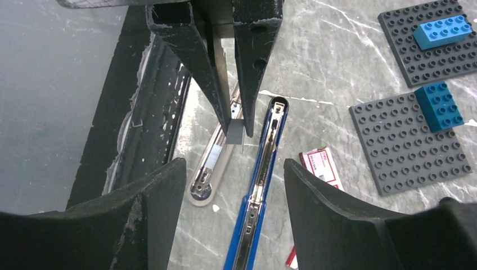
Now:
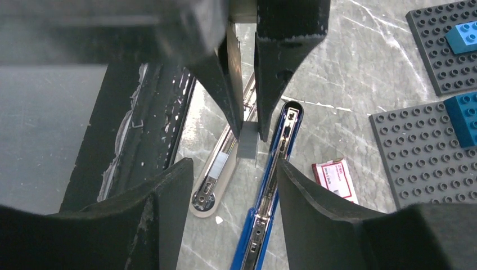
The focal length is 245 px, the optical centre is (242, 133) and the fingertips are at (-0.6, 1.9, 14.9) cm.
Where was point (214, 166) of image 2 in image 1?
[209, 157]
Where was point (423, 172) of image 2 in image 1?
[399, 156]
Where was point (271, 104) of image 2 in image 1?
[252, 94]
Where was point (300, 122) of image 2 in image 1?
[286, 115]
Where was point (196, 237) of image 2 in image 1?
[195, 224]
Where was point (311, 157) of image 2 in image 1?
[298, 147]
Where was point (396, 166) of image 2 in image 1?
[375, 151]
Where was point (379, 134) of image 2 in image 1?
[358, 123]
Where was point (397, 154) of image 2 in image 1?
[375, 140]
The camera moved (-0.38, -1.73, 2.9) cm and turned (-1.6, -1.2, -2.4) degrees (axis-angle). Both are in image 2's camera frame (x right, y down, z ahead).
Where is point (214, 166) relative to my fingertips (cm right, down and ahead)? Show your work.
Same point in image 1: (209, 157)
Lens distortion: small
Corrected for the turn = (209, 157) rotated by (1.6, 1.2, 2.4) degrees = (213, 149)
Parallax in y = 149 - 166 = -17 px
Pixels from centre = 149 - 133 = 16 px
Depth = (focal length · move down - pixels from centre · move ahead) / parallax = (245 · (-1.73) - 16 · 2.9) / (-17) = (-423.85 - 46.4) / (-17) = -470.25 / (-17) = 27.7 cm
Right of the camera = (x - centre x) · depth / focal length = (214 - 242) · 27.7 / 245 = -3.2 cm
Down from the camera = (y - centre y) · depth / focal length = (166 - 133) · 27.7 / 245 = 3.7 cm
From the fingertips = (right, down, depth) - fingertips = (-3.2, 3.7, 27.7) - (-0.6, 1.9, 14.9) = (-2.6, 1.8, 12.8) cm
Between the fingers? no
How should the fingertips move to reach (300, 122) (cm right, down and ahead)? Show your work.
Same point in image 1: (286, 115)
Lens distortion: small
Corrected for the turn = (286, 115) rotated by (1.6, 1.2, 2.4) degrees = (292, 110)
Parallax in y = 110 - 122 = -12 px
Pixels from centre = 110 - 133 = -23 px
Depth = (focal length · move down - pixels from centre · move ahead) / parallax = (245 · (-1.73) - (-23) · 2.9) / (-12) = (-423.85 - (-66.7)) / (-12) = -357.15 / (-12) = 29.8 cm
Right of the camera = (x - centre x) · depth / focal length = (300 - 242) · 29.8 / 245 = 7.1 cm
Down from the camera = (y - centre y) · depth / focal length = (122 - 133) · 29.8 / 245 = -1.3 cm
From the fingertips = (right, down, depth) - fingertips = (7.1, -1.3, 29.8) - (-0.6, 1.9, 14.9) = (7.7, -3.2, 14.9) cm
Between the fingers? no
